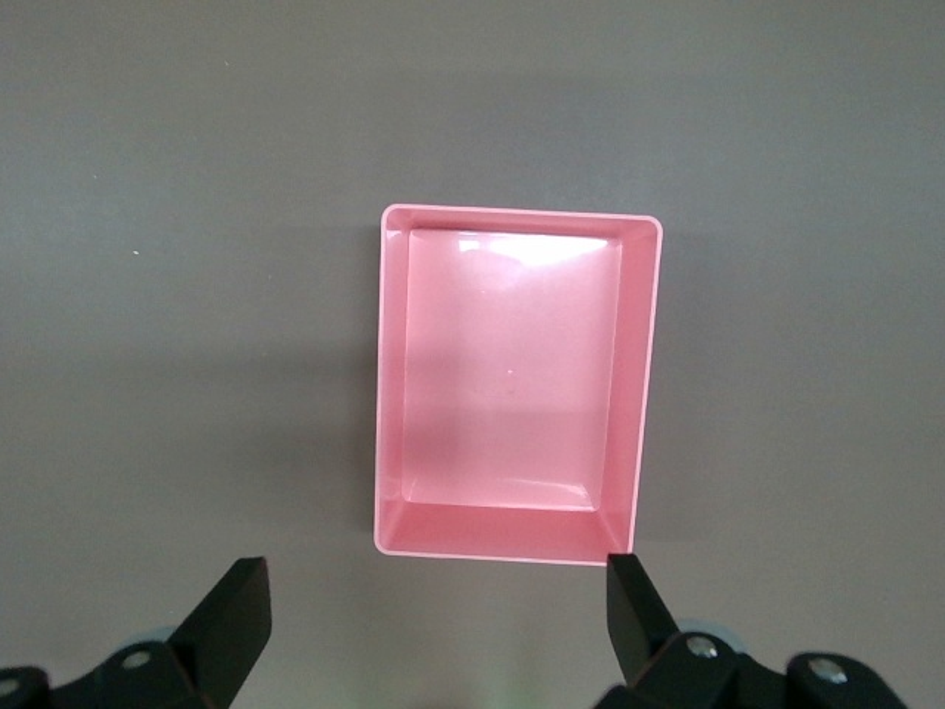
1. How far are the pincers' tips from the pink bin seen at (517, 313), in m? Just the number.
0.448
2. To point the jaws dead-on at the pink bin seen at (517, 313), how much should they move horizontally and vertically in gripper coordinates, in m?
right 0.058; up 0.054
